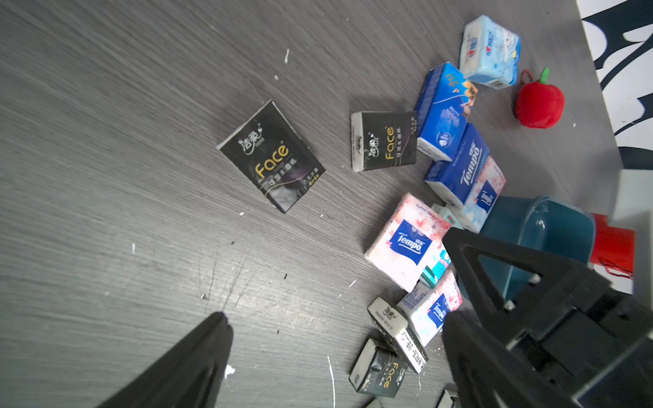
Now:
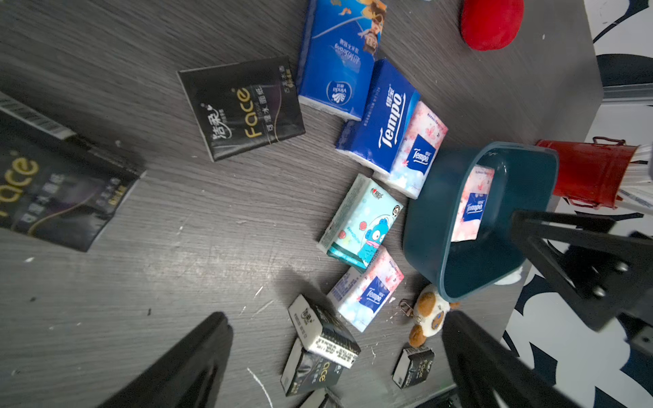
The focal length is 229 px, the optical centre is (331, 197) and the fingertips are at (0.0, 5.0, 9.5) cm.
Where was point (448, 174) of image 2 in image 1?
[507, 217]
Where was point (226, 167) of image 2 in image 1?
[357, 178]
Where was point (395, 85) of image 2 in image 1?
[476, 141]
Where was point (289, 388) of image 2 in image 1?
[360, 384]
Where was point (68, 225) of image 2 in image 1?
[284, 193]
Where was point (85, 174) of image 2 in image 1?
[304, 162]
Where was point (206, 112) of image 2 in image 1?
[369, 137]
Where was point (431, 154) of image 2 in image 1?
[493, 198]
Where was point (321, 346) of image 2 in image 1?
[404, 340]
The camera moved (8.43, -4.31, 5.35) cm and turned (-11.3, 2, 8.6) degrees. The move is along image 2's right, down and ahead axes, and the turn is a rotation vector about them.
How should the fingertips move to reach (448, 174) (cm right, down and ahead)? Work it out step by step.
Match in image 1: (507, 217)
Lens distortion: small
With the camera's turn undone = (507, 217) rotated by (11.3, -2, -8.6) degrees = (494, 146)
Disparity in x = 494 − 448 = 46 px
Pixels from centre = 494 − 331 = 163 px
Depth = (focal length × move right − pixels from centre × move ahead) ÷ disparity = (229 × 8.43 − 163 × 5.35) ÷ 46 = (1930.47 − 872.05) ÷ 46 = 1058.42 ÷ 46 = 23.0 cm
Right of the camera = (x − centre x) × depth ÷ focal length = (448 − 331) × 23.0 ÷ 229 = 11.8 cm
Down from the camera = (y − centre y) × depth ÷ focal length = (174 − 197) × 23.0 ÷ 229 = -2.3 cm
From the fingertips = (right, down, depth) − fingertips = (11.8, -2.3, 23.0) − (0.0, 5.0, 9.5) = (11.8, -7.3, 13.5) cm
Is that point where the fingertips would close? no
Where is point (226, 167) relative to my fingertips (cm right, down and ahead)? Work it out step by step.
Match in image 1: (357, 178)
Lens distortion: small
With the camera's turn undone = (357, 178) rotated by (11.3, -2, -8.6) degrees = (343, 128)
Disparity in x = 343 − 226 = 117 px
Pixels from centre = 343 − 331 = 12 px
Depth = (focal length × move right − pixels from centre × move ahead) ÷ disparity = (229 × 8.43 − 12 × 5.35) ÷ 117 = (1930.47 − 64.2) ÷ 117 = 1866.27 ÷ 117 = 16.0 cm
Right of the camera = (x − centre x) × depth ÷ focal length = (226 − 331) × 16.0 ÷ 229 = -7.3 cm
Down from the camera = (y − centre y) × depth ÷ focal length = (167 − 197) × 16.0 ÷ 229 = -2.1 cm
From the fingertips = (right, down, depth) − fingertips = (-7.3, -2.1, 16.0) − (0.0, 5.0, 9.5) = (-7.3, -7.1, 6.5) cm
Is that point where the fingertips would close? no
